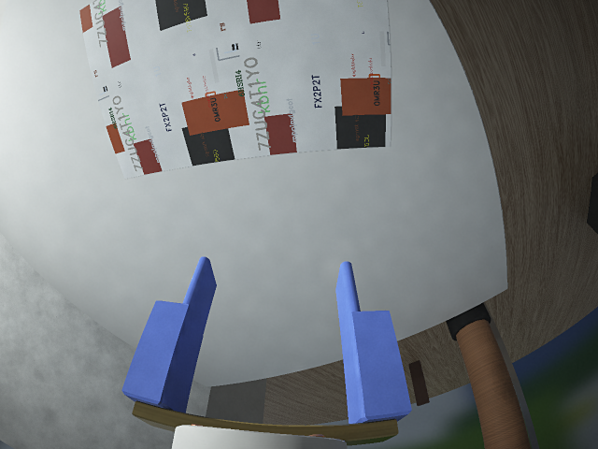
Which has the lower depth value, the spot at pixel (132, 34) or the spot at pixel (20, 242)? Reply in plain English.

Between the spot at pixel (132, 34) and the spot at pixel (20, 242), the lens is nearest to the spot at pixel (132, 34).

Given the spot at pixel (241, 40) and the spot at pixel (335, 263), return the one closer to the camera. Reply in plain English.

The spot at pixel (241, 40) and the spot at pixel (335, 263) differ in depth, and the closer of them is the spot at pixel (241, 40).

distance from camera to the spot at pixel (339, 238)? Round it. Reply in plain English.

As far as I can tell, the spot at pixel (339, 238) is 31 centimeters from the camera.

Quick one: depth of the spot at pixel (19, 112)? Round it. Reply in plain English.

The spot at pixel (19, 112) lies at roughly 20 centimeters from the camera.

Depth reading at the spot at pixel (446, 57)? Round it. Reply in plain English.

The camera sees the spot at pixel (446, 57) at a depth of 18 centimeters.

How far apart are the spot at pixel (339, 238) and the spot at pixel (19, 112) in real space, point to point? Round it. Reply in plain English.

The spot at pixel (19, 112) lies at a distance from the spot at pixel (339, 238) of about 48 centimeters.

